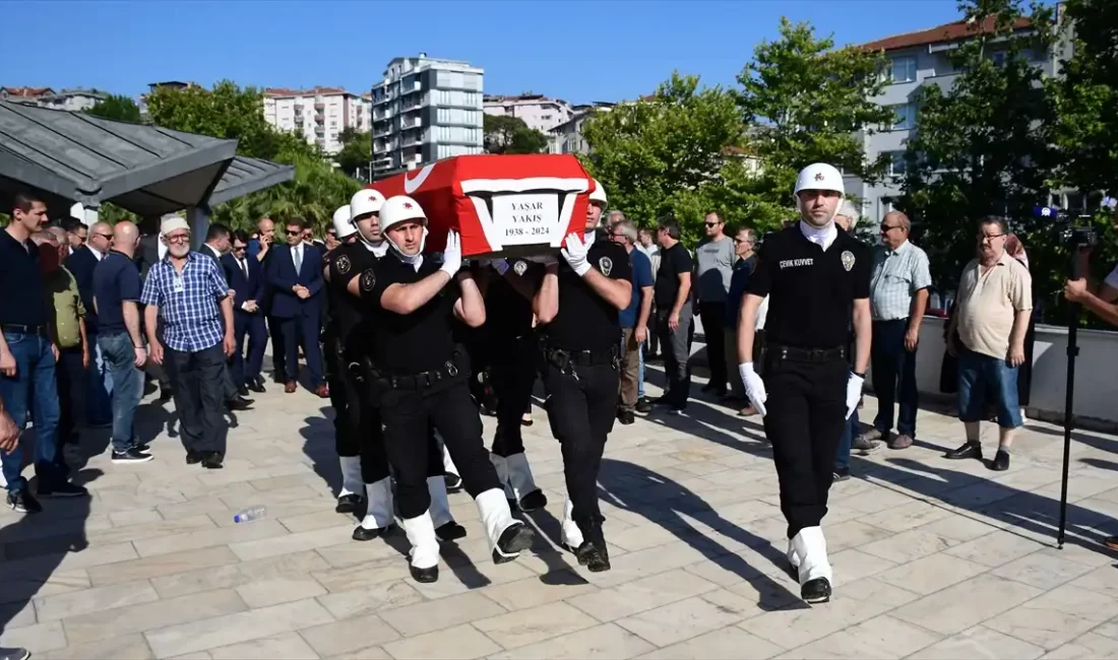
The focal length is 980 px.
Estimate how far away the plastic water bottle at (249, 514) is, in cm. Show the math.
Edges: (233, 519), (265, 509)
Real size ≈ 23.2 cm
Size in the image = sqrt((265 - 233)^2 + (519 - 509)^2) = 34 px
Distance = focal length * real size / size in the image = 980 * 23.2 / 34 = 668.7 cm
